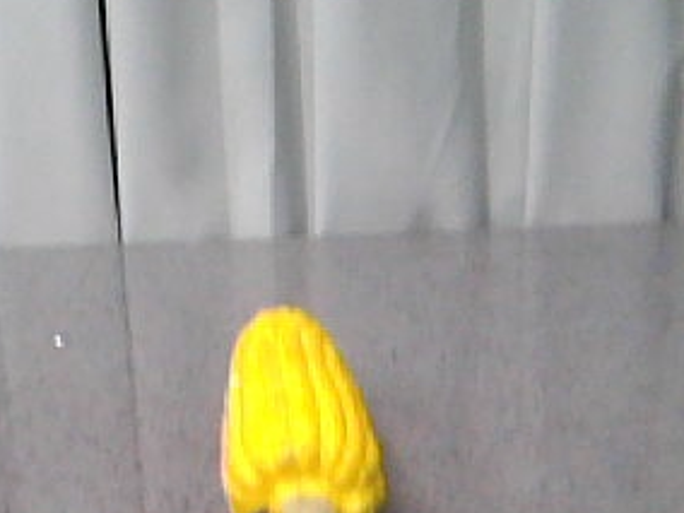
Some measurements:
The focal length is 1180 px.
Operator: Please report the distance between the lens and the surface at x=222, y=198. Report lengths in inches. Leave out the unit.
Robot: 31.1
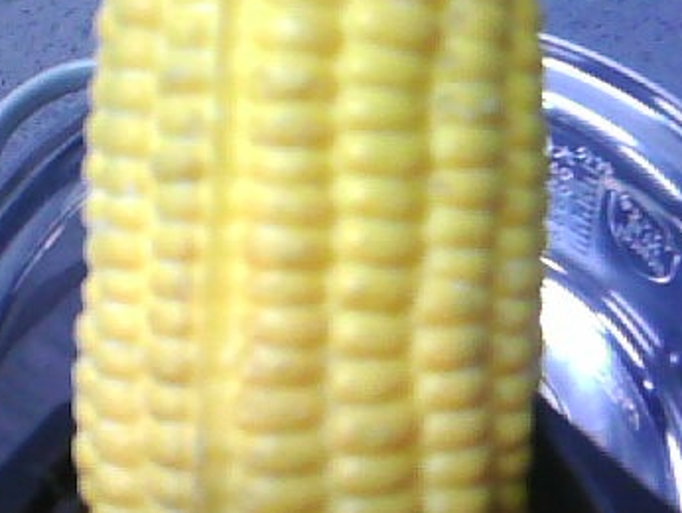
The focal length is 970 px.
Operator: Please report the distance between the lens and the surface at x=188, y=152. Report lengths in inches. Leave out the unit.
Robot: 3.1
